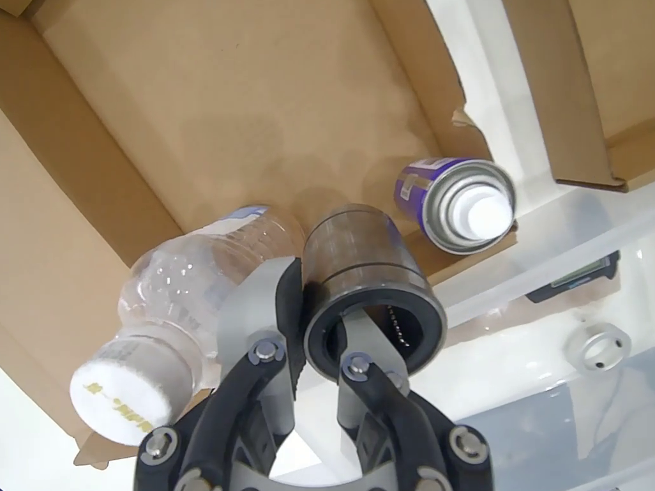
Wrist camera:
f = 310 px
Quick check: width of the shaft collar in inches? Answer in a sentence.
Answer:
I'd estimate 2.1 inches.
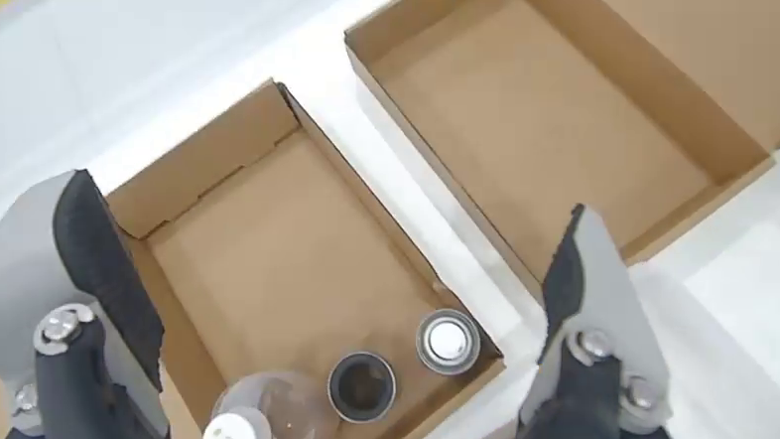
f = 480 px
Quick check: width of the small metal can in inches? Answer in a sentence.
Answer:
I'd estimate 1.7 inches.
